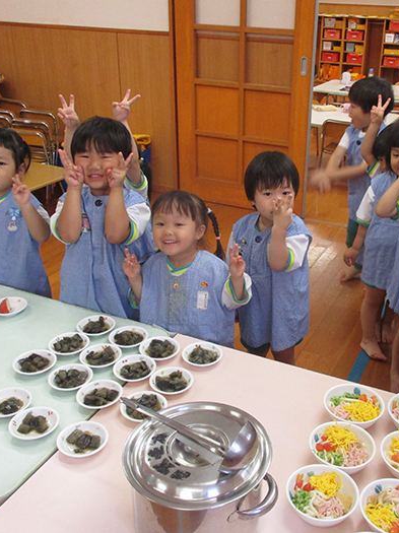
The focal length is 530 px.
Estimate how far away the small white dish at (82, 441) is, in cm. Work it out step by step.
Edge pixels: (56, 445), (108, 432)
Physical size ≈ 11.9 cm
Apparent size = √((108 − 56)² + (445 − 432)²) = 54 px
Depth = focal length × physical size ÷ apparent size = 530 × 11.9 ÷ 54 = 116.8 cm
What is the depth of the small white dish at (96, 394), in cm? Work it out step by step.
Edge pixels: (76, 400), (122, 388)
Physical size ≈ 11.9 cm
Apparent size = √((122 − 76)² + (400 − 388)²) = 48 px
Depth = focal length × physical size ÷ apparent size = 530 × 11.9 ÷ 48 = 131.4 cm
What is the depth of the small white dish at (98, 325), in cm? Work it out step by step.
Edge pixels: (76, 328), (115, 322)
Physical size ≈ 11.7 cm
Apparent size = √((115 − 76)² + (328 − 322)²) = 39 px
Depth = focal length × physical size ÷ apparent size = 530 × 11.7 ÷ 39 = 159.0 cm
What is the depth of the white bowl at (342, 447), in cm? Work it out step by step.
Edge pixels: (312, 432), (373, 457)
Physical size ≈ 14.8 cm
Apparent size = √((373 − 312)² + (457 − 432)²) = 66 px
Depth = focal length × physical size ÷ apparent size = 530 × 14.8 ÷ 66 = 118.8 cm
